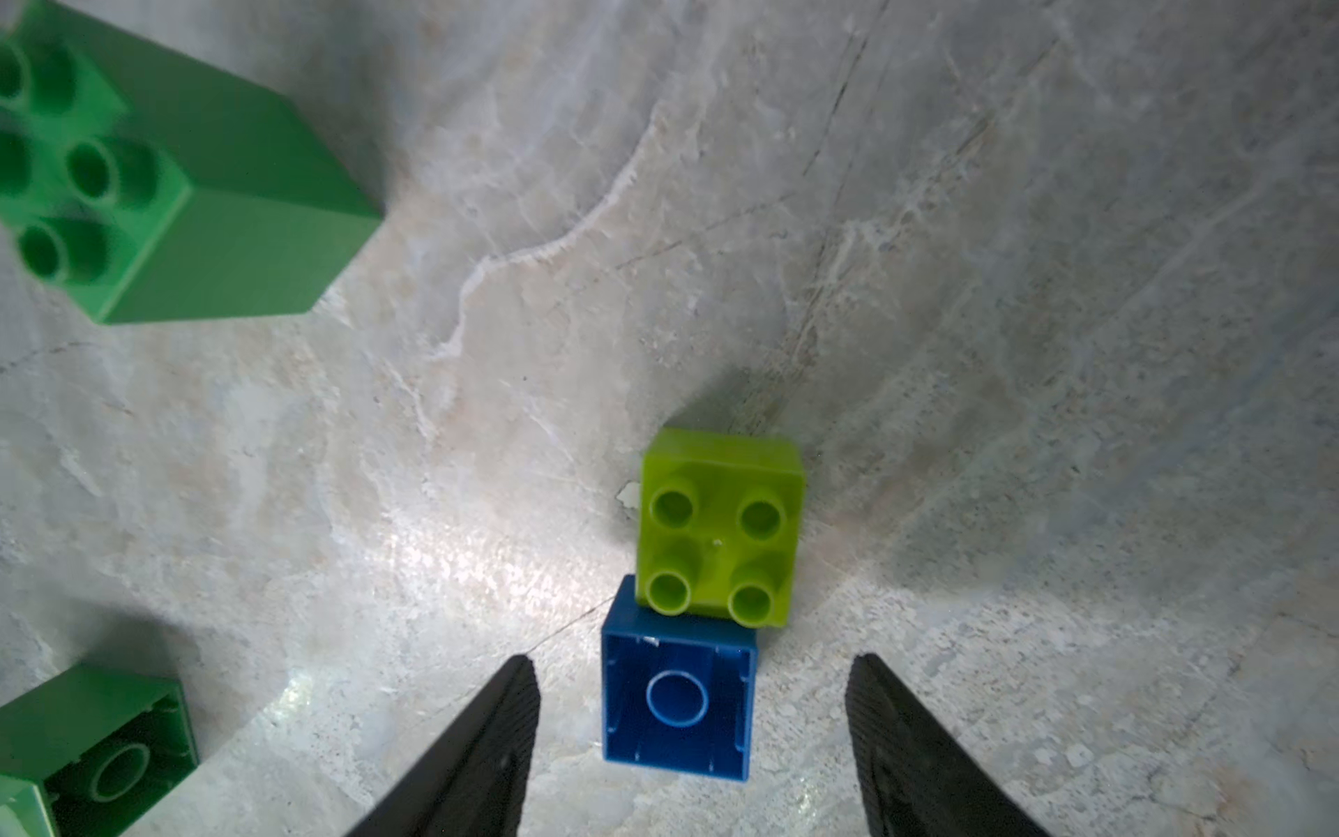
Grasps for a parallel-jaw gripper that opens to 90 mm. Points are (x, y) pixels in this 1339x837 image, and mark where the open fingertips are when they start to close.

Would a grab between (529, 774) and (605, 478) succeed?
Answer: No

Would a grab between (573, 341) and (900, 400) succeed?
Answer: No

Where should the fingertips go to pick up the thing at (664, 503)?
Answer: [[582, 548], [820, 608]]

